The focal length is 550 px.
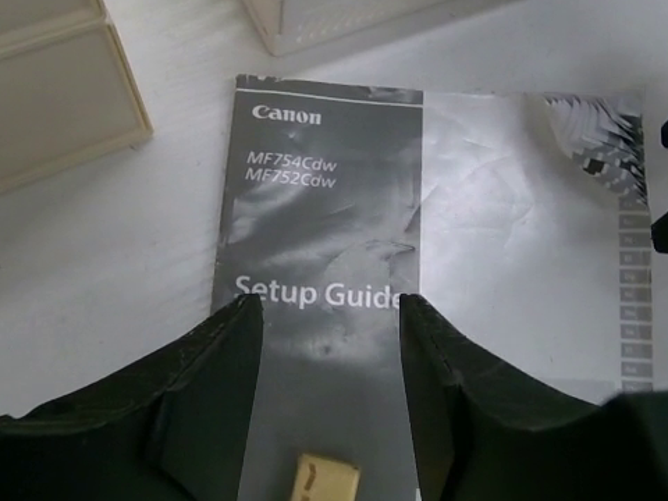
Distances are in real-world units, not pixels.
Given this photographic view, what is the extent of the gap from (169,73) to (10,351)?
13.5 cm

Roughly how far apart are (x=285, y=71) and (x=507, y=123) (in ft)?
0.351

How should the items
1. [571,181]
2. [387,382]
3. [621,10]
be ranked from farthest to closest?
1. [621,10]
2. [571,181]
3. [387,382]

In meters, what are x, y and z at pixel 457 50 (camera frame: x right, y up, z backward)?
(0.063, 0.102, -0.276)

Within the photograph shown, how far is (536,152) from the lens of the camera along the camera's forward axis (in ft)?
0.806

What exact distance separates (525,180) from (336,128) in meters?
0.089

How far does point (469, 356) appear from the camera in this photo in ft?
0.312

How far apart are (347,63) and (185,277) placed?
0.421 ft

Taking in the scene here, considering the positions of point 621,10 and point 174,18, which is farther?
point 621,10

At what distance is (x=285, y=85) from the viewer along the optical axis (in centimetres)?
24.8

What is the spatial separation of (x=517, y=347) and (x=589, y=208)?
0.071m

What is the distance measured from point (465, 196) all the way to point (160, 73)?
0.149 m

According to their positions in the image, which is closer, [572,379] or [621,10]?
[572,379]

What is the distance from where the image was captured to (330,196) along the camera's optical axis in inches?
9.36

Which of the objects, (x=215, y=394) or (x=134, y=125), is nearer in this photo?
(x=215, y=394)

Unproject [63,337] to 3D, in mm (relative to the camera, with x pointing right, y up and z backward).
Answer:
(-106, -34, -215)

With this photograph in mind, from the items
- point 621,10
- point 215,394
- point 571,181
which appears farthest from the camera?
point 621,10

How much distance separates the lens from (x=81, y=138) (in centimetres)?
21.9

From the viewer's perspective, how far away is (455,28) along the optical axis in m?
0.279

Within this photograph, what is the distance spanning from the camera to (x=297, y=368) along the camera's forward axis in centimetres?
21.7

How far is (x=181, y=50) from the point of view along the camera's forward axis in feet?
0.830

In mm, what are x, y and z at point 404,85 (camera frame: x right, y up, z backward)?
(35, 81, -266)

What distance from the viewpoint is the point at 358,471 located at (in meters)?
0.197
